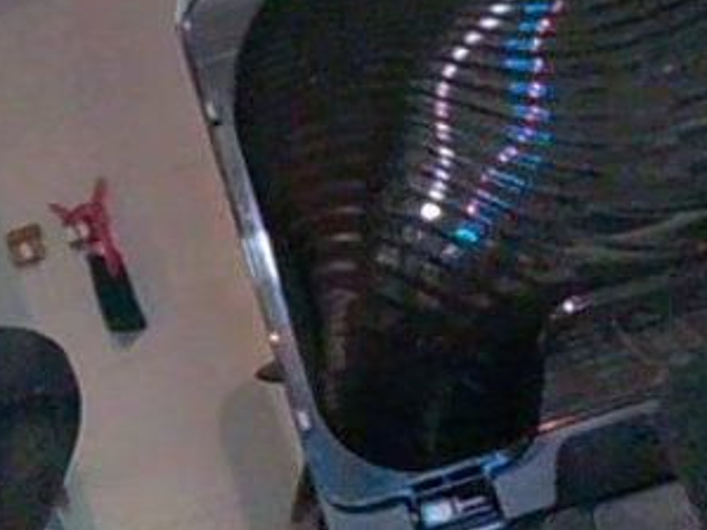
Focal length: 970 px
**Question:** Please tell me the depth of the spot at 339,91 as seen from the camera. Use cm.
**Answer:** 59.3 cm

**Question:** How far is the spot at 490,412 from me, looking through this camera? Use cm.
**Answer:** 56.7 cm

**Question:** What's the distance from my viewpoint to the spot at 34,429? Use cm.
**Answer:** 9.0 cm

